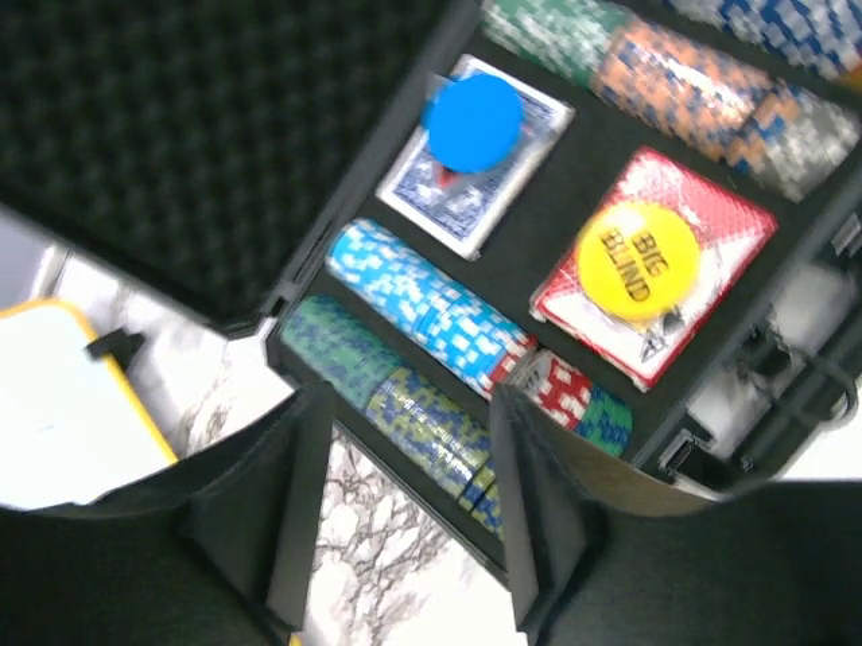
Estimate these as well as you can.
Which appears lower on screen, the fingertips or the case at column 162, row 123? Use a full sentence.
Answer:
In the picture, the fingertips appear lower than the case at column 162, row 123.
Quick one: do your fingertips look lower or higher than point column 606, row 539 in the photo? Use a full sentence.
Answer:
The fingertips are higher in the photo.
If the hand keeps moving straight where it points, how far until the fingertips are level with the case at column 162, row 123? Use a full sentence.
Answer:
For the fingertips to be even with the case at column 162, row 123, the arm must advance 20.1 cm.
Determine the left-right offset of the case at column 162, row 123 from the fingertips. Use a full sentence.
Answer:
The side-to-side move that centers the gripper on the case at column 162, row 123 is 14.9 cm to the left.
